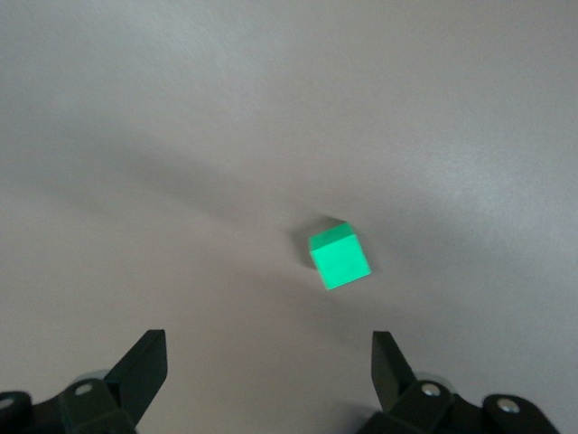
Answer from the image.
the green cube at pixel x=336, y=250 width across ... 3.4 centimetres.
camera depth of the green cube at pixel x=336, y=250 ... 24.8 centimetres.
